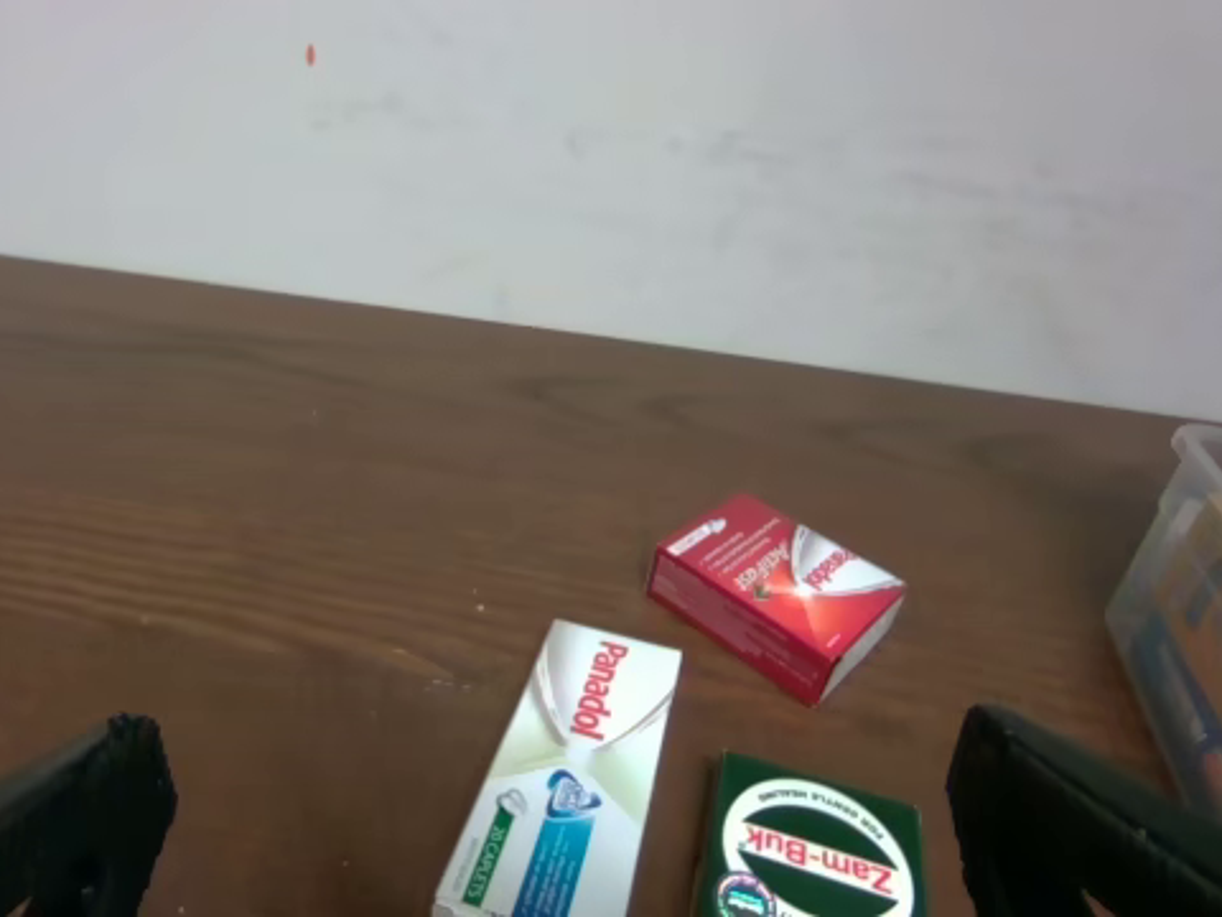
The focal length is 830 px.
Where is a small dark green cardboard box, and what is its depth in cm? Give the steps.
Location: (808, 839)
Endpoints: (709, 834), (920, 834)
Size in pixels = 920 - 709 = 211 px
Actual size: about 6.8 cm
Depth = focal length * actual size / size in pixels = 830 * 6.8 / 211 = 26.7 cm
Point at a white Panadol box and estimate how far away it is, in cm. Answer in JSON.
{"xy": [543, 864], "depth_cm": 23.1}
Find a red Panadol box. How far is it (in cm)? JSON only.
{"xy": [793, 599], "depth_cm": 33.8}
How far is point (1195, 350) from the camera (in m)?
0.580
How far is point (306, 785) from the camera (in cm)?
27.5
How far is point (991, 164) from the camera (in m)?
0.527
